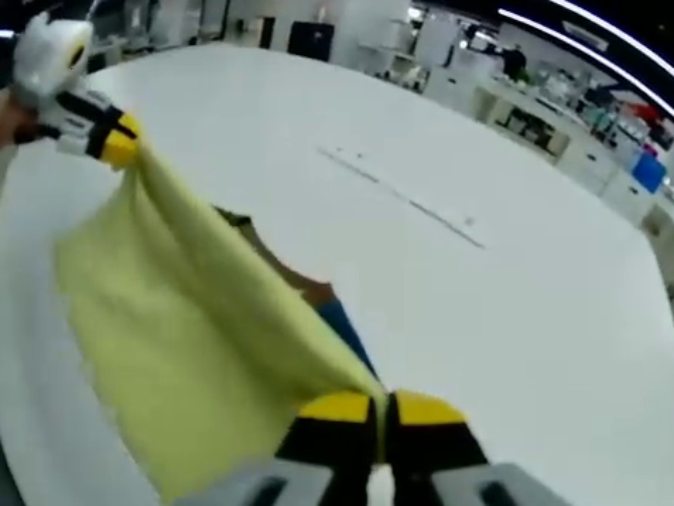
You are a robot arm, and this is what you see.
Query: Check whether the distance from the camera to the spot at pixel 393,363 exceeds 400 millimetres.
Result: No.
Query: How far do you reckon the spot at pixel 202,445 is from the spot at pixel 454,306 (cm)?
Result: They're about 24.7 centimetres apart.
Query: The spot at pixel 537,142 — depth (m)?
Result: Depth: 3.472 metres.
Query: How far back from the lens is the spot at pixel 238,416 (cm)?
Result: The depth is 16.2 centimetres.
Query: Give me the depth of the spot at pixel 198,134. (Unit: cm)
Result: It's roughly 44.8 centimetres from the lens.
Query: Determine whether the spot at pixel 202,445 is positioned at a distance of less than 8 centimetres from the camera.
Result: No.
